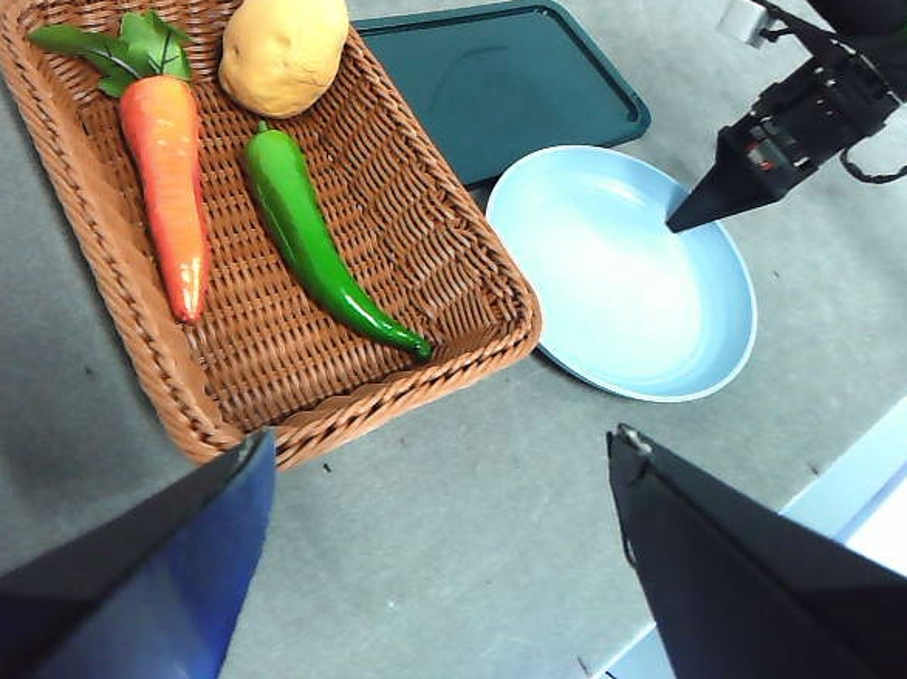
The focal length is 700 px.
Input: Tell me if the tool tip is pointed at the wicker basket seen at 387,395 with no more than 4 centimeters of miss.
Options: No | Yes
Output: No
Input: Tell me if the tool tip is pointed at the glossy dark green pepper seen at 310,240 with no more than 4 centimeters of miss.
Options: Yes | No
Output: No
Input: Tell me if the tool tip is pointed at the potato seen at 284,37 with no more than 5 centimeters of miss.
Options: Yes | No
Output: No
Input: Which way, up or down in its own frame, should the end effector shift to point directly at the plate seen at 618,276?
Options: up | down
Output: down
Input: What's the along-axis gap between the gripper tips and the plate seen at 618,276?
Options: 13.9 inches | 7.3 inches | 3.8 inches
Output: 13.9 inches
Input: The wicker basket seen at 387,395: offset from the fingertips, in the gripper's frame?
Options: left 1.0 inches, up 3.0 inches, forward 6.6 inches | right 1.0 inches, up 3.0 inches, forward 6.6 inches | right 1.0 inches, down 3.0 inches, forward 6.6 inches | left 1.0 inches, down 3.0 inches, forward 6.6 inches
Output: left 1.0 inches, down 3.0 inches, forward 6.6 inches
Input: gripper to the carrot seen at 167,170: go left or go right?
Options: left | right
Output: left
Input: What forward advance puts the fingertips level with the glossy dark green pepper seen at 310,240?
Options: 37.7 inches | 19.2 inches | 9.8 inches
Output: 9.8 inches
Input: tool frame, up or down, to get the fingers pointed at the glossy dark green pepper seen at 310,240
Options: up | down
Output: down
